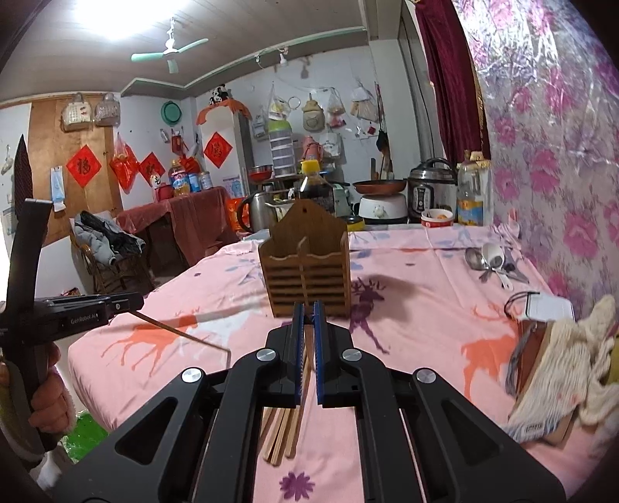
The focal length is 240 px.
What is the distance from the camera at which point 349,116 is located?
229.9 centimetres

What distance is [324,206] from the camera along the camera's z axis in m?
0.421

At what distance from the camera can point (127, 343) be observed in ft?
1.139

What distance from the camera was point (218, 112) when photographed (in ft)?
7.579

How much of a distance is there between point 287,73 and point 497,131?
2.641 m

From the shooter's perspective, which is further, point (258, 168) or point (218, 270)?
point (258, 168)

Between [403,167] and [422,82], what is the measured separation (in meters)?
0.974

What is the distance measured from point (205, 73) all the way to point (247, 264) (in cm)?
278.8

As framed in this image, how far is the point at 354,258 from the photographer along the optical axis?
0.611m

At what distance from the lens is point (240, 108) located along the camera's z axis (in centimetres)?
240.5

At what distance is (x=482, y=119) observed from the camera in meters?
0.528

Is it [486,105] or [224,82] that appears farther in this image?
[224,82]

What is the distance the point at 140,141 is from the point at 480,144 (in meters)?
3.132

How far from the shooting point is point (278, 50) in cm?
186.6

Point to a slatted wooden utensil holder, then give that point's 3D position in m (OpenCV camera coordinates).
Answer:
[308, 267], at (-0.003, 0.032, 0.385)

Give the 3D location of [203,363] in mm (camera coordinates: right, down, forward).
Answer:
(-165, 179, 311)

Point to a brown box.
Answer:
[532,353]

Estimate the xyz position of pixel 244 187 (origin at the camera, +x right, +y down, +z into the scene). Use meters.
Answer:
(-0.741, -0.689, 2.579)
